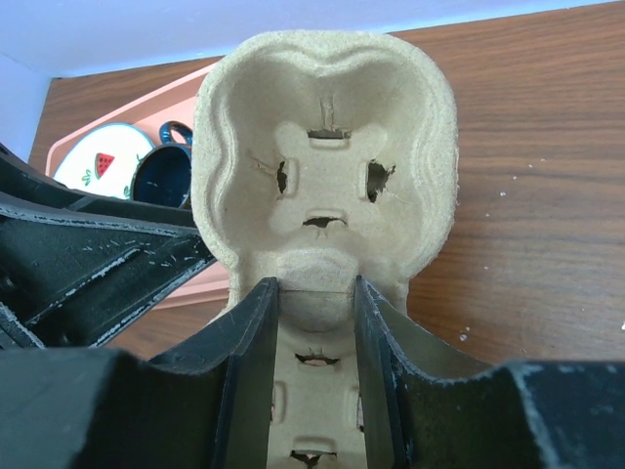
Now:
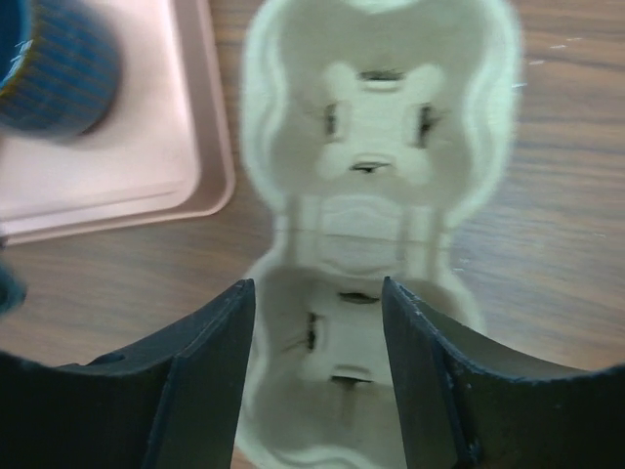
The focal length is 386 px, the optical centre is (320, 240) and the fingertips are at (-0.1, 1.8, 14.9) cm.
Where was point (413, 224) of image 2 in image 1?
[369, 275]
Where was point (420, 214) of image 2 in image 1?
[375, 265]
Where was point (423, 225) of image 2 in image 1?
[378, 276]
